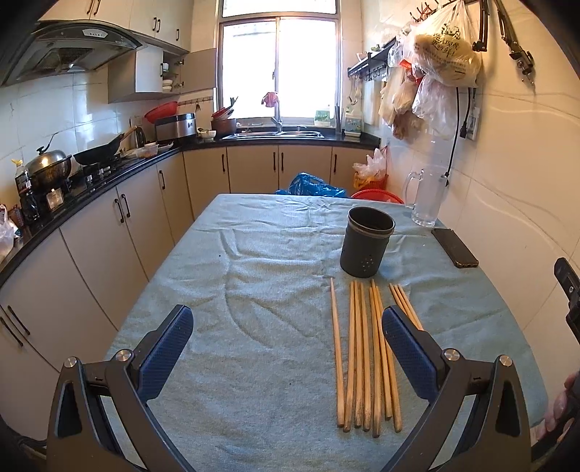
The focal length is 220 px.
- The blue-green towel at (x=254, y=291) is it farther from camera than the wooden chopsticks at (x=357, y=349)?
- Yes
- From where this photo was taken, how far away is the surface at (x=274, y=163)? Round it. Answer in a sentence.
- I'd say 1.5 meters.
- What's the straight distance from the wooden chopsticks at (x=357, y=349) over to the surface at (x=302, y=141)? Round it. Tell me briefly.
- Best guess: 1.4 meters.
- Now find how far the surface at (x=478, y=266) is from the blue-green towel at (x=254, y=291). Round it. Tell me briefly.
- Estimated: 0.5 meters.
